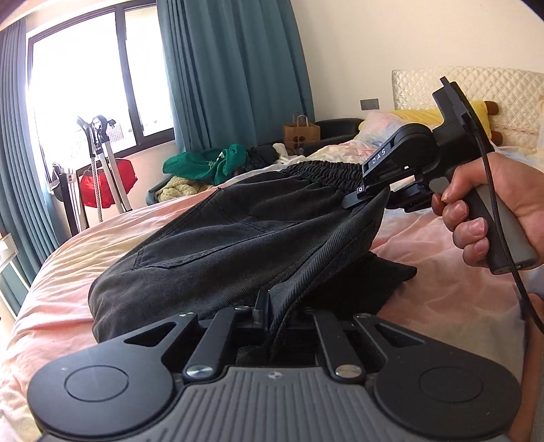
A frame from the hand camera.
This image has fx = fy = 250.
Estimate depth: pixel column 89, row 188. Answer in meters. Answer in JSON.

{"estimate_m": 1.14}

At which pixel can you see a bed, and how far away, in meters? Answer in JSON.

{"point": [85, 272], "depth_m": 0.44}

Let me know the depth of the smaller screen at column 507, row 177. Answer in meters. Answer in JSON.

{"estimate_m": null}

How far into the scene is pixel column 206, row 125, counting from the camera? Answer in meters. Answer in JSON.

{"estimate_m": 1.77}

